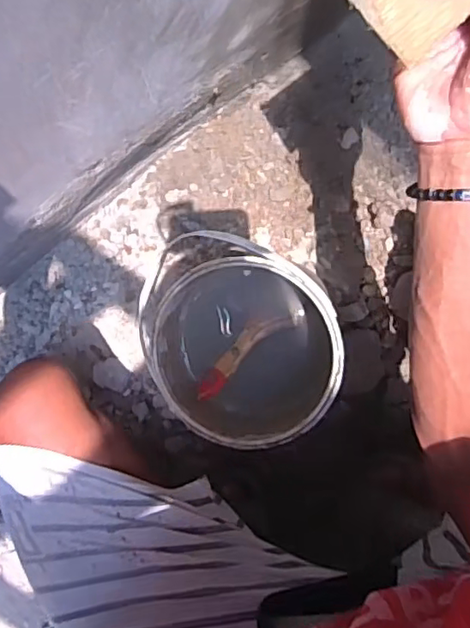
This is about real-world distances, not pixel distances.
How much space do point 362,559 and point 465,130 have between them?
535 millimetres

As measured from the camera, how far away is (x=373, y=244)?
0.734 meters

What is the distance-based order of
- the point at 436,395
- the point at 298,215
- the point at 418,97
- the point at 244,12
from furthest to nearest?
1. the point at 298,215
2. the point at 244,12
3. the point at 436,395
4. the point at 418,97

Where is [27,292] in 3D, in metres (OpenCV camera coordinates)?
(-0.286, -0.032, 0.787)

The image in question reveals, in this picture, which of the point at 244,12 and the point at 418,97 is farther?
the point at 244,12

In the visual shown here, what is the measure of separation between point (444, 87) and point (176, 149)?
0.424 m

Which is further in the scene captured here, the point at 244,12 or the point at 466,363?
the point at 244,12

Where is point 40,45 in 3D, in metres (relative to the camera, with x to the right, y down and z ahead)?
(-0.113, -0.156, 0.320)

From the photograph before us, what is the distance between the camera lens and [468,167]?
1.240 ft

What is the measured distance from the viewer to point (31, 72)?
33.8 centimetres

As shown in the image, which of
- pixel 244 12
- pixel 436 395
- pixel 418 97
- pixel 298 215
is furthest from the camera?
pixel 298 215

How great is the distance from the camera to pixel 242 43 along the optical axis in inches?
21.46

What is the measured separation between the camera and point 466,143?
14.59 inches

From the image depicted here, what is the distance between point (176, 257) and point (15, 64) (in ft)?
1.480

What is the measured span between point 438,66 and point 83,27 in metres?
0.232

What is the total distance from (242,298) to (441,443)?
0.936ft

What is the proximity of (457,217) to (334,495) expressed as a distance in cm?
44.8

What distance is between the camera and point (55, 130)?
17.03 inches

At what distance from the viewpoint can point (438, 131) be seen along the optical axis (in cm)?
37.5

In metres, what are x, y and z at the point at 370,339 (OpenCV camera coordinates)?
(0.166, 0.029, 0.739)

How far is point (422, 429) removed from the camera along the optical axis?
1.434ft

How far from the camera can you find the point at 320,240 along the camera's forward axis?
0.733 m

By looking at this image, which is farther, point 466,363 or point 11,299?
point 11,299
